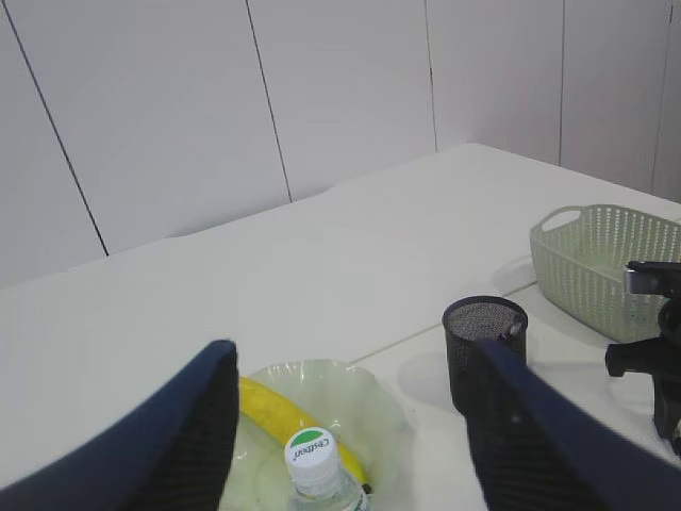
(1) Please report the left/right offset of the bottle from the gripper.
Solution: left: 1.4 centimeters
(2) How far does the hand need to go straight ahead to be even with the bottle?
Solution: about 13.9 centimeters
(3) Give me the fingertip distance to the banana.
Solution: about 44.3 centimeters
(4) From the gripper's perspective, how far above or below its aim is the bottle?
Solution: down: 17.7 centimeters
